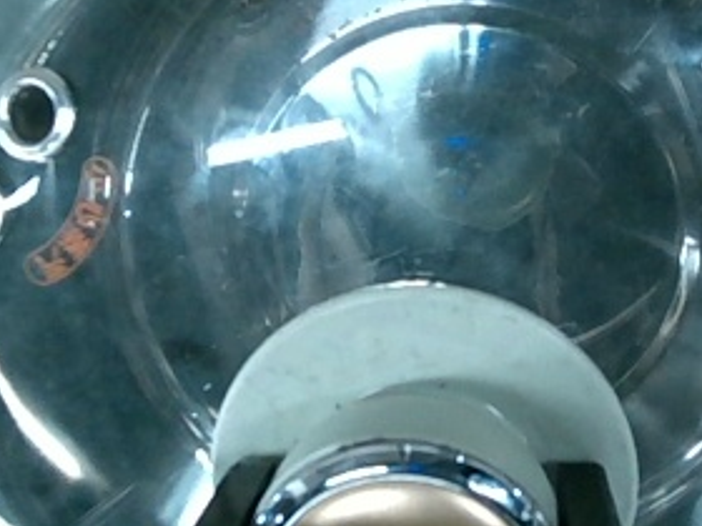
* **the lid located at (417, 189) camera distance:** 201 mm
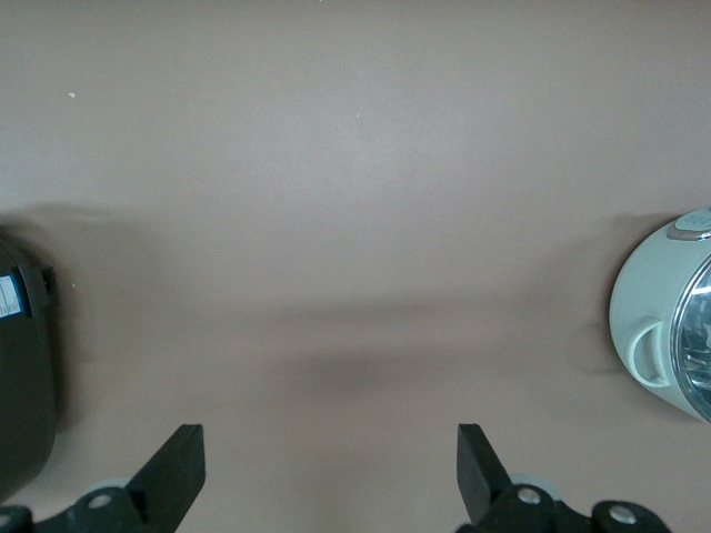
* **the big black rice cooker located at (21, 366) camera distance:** 515 mm
